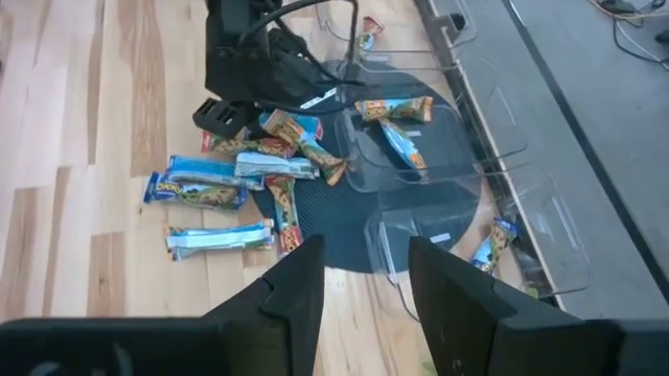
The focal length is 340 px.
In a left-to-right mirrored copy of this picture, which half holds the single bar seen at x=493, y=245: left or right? left
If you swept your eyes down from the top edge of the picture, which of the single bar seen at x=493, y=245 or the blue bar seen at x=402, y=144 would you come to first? the blue bar
